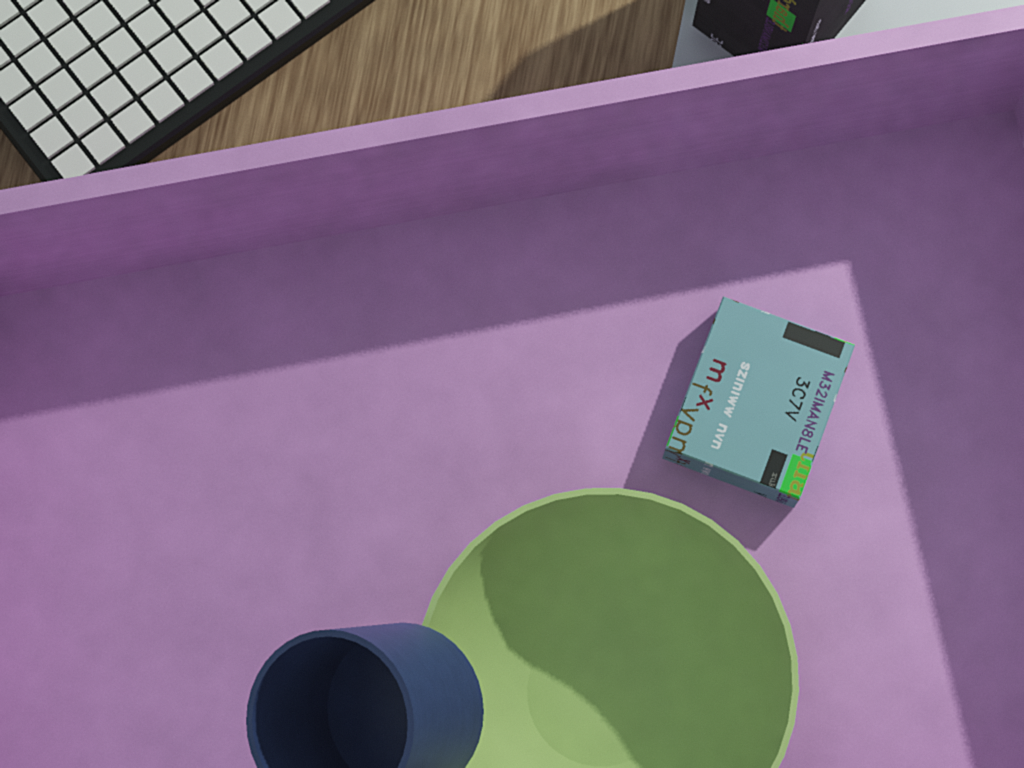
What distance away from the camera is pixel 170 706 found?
112.2 cm

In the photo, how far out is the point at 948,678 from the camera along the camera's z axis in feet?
3.71

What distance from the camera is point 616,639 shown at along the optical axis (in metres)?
1.13

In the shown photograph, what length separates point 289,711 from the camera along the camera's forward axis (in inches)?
40.52

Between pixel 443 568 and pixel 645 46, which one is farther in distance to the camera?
pixel 645 46

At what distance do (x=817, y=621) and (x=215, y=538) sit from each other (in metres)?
0.30

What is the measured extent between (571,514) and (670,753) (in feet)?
0.42

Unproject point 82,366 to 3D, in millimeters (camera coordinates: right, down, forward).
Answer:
(-219, -9, 1165)

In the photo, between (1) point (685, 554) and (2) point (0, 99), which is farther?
(2) point (0, 99)

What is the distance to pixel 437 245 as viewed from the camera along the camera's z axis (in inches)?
46.61

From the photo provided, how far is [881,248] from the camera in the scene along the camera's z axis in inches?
46.71

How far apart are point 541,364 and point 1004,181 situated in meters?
0.26

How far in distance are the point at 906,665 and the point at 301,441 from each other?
0.32 m

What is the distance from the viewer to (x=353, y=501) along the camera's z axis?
1149 millimetres

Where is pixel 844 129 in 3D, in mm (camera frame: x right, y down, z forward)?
(172, -132, 1183)

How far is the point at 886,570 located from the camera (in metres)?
1.14

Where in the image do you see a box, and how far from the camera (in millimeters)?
(759, 402), 1140 millimeters
